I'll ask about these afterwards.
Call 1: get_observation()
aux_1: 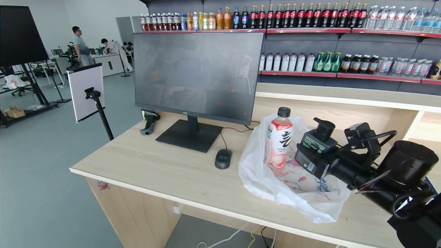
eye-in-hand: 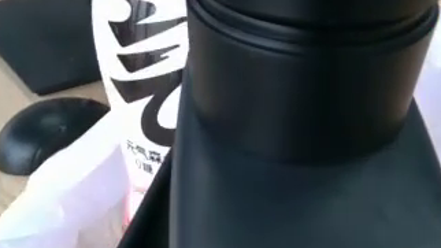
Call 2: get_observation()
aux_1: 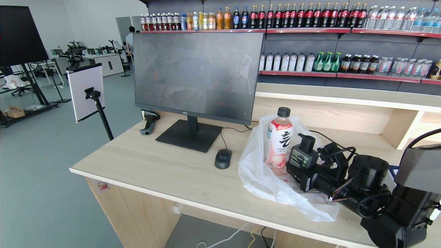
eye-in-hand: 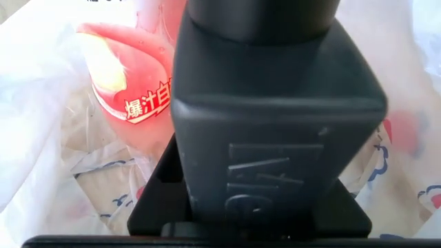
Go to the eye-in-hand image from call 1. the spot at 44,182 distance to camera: 7.8 inches
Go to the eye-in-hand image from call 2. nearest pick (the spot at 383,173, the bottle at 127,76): the bottle at 127,76
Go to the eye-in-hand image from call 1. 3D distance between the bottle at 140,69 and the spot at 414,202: 3.3 inches
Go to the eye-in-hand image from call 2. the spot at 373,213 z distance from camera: 4.4 inches
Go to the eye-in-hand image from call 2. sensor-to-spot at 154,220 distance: 2.8 inches
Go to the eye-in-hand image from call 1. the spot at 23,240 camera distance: 7.0 inches
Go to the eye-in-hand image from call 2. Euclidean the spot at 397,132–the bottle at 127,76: 5.8 inches
